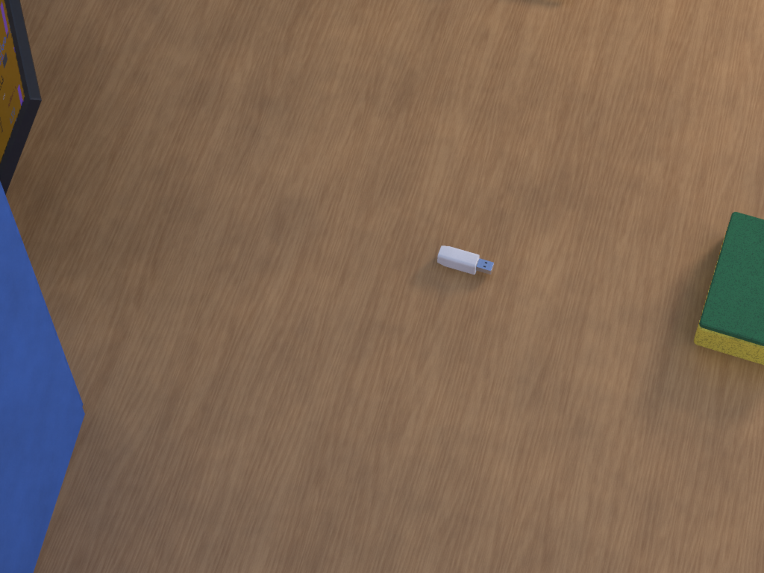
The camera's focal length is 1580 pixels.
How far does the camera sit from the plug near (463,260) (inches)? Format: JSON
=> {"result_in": 47.1}
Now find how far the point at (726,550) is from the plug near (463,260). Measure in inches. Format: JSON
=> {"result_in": 11.4}
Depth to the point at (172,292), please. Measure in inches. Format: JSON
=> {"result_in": 47.2}
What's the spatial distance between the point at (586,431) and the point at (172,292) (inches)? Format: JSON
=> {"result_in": 12.9}
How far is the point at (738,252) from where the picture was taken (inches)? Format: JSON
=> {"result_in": 46.3}
